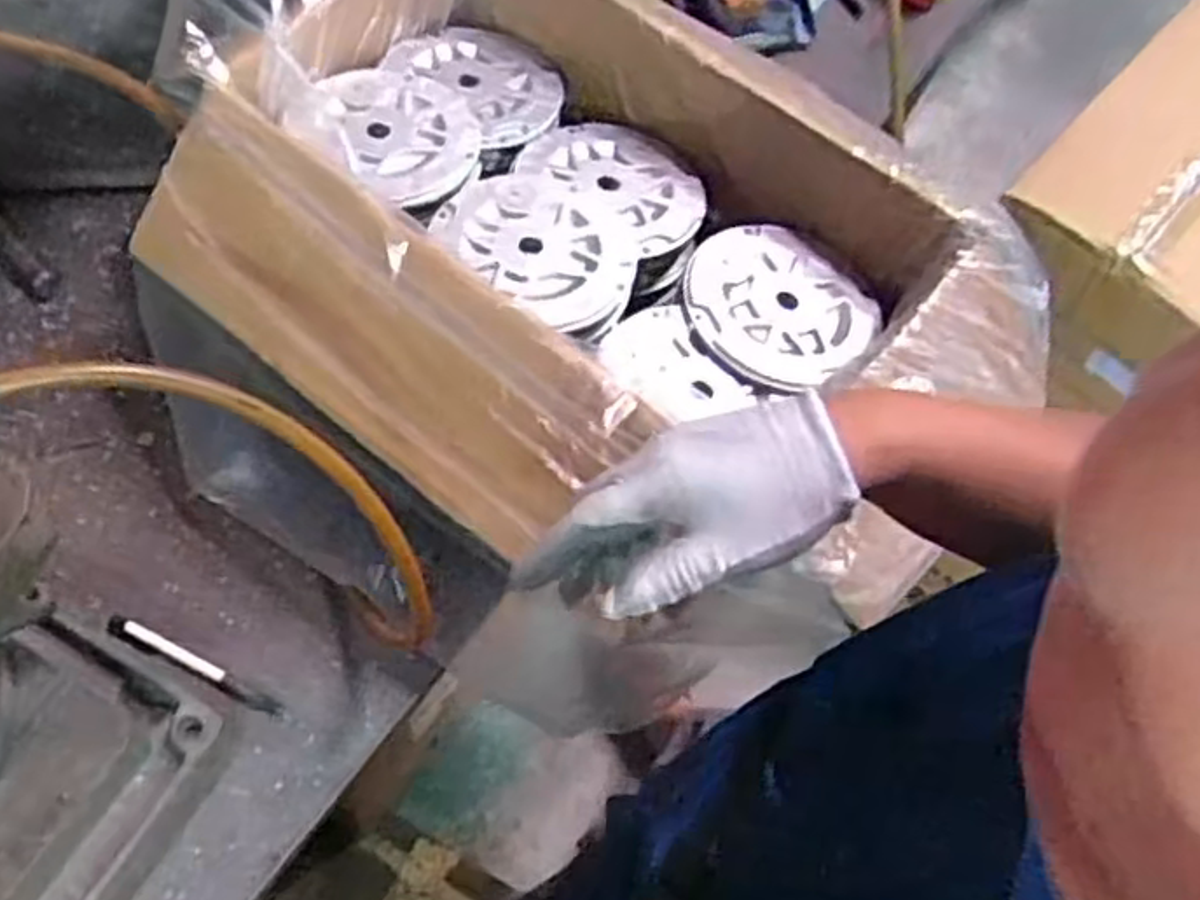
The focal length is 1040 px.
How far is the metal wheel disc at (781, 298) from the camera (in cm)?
70.1
